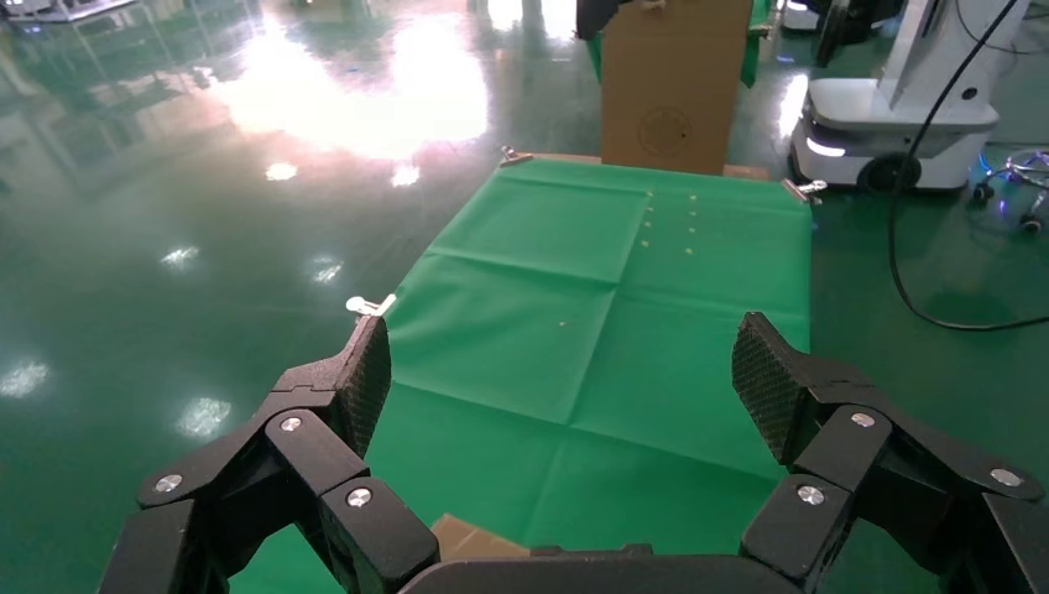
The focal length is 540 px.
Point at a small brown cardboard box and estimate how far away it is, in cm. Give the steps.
Pixel: (676, 43)
Edges: (603, 74), (736, 88)
Size in the image = √((736 − 603)² + (88 − 74)²) = 134 px
Real size ≈ 38.2 cm
Depth = focal length × real size / size in the image = 540 × 38.2 / 134 = 153.9 cm
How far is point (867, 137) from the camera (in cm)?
190.9
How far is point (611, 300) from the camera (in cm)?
78.6
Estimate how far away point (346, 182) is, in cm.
227.9
